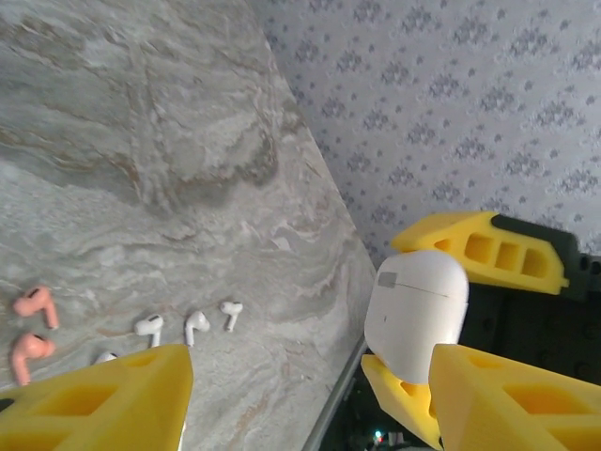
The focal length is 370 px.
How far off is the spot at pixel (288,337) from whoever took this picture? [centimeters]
45.5 cm.

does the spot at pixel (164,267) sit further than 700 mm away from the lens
No.

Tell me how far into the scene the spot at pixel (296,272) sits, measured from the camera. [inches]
20.0 in.

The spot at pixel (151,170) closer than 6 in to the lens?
No.

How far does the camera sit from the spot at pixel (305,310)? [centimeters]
50.1 cm.

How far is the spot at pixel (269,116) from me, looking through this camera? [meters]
0.579 m.

